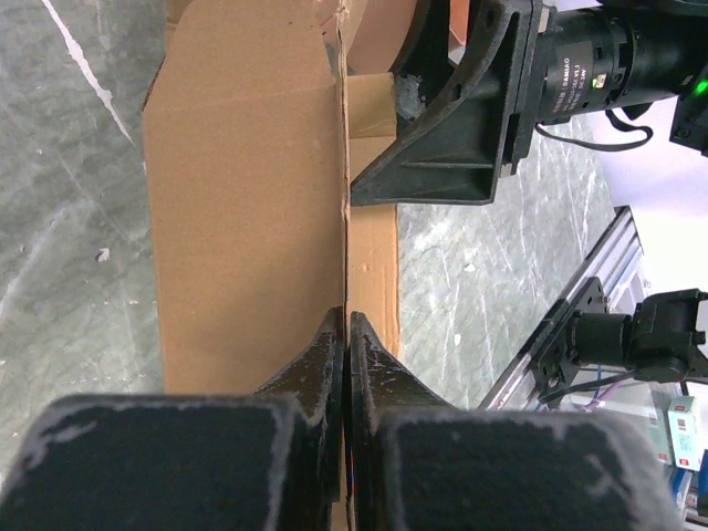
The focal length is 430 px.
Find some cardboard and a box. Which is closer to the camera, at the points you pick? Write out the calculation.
Cardboard: at (247, 157), depth ≈ 17.2 cm
Box: at (684, 415), depth ≈ 73.0 cm
Comparison: 17.2 < 73.0
Closer: cardboard
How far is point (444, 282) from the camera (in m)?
0.399
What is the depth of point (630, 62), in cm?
22.6
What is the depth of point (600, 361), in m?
0.499
